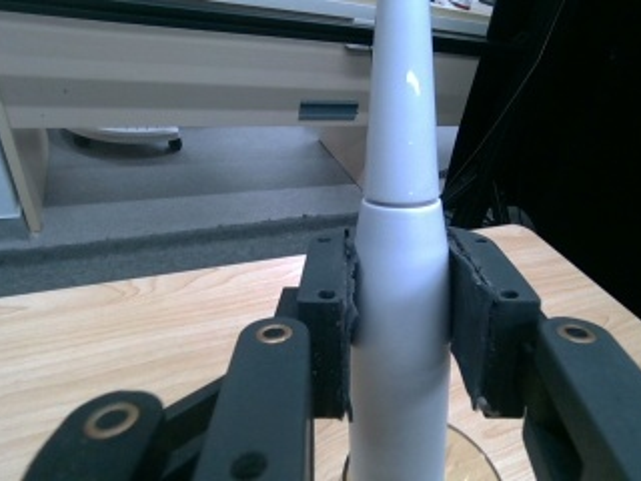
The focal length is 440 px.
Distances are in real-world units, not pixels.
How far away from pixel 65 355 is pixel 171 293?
3.66 inches

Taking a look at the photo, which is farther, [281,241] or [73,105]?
[281,241]

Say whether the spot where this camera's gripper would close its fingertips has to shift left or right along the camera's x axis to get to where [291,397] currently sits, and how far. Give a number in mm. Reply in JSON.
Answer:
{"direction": "left", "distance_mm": 22}

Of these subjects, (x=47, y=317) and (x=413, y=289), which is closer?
(x=413, y=289)

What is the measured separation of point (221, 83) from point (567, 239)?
1.067m

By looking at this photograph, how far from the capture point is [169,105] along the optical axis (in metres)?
1.219

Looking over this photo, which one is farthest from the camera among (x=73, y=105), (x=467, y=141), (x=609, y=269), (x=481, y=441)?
(x=467, y=141)

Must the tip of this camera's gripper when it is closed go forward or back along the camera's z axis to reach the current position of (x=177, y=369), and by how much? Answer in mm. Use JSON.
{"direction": "forward", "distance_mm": 227}

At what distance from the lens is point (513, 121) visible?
1216 mm

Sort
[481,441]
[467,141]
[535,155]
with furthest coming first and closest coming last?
[467,141], [535,155], [481,441]

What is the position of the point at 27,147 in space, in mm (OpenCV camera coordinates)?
(-817, -261, 1273)

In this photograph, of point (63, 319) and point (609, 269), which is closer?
point (63, 319)

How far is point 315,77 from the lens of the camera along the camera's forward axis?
130.1cm

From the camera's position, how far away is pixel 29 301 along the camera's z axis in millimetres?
371

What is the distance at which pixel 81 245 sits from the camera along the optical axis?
1259mm

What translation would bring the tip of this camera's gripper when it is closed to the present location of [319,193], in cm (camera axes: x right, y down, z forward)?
(-1.8, -18.5, 153.5)

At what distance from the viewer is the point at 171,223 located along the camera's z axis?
1.387 m

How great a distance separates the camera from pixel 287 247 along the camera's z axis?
136.7cm

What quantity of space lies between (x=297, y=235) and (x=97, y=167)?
2.513 feet

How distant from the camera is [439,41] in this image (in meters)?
1.153

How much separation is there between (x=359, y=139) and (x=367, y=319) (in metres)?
1.634

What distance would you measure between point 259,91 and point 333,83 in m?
0.230

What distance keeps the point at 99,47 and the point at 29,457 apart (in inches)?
41.72

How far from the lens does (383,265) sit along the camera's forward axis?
0.301 ft

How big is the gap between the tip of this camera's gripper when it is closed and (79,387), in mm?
293

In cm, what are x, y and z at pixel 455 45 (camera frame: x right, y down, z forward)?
(37.3, -53.8, 116.8)

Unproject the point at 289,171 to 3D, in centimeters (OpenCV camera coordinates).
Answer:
(-11.9, -27.5, 174.4)
